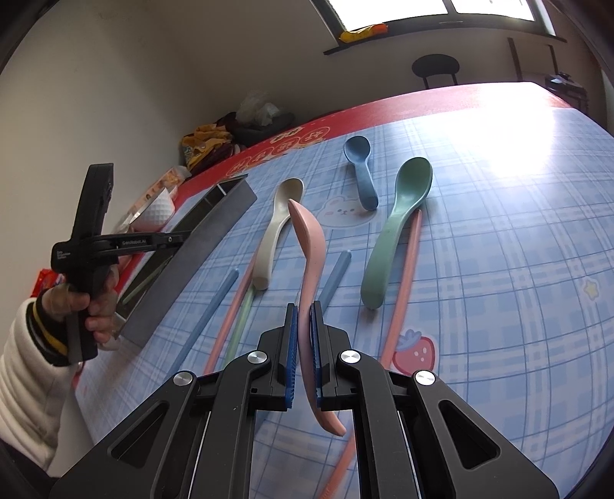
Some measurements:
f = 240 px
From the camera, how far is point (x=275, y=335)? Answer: roughly 9.6 cm
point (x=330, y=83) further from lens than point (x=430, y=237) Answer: yes
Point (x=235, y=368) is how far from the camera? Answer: roughly 7.3 cm
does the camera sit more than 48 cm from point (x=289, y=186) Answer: no
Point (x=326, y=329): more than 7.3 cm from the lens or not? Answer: yes
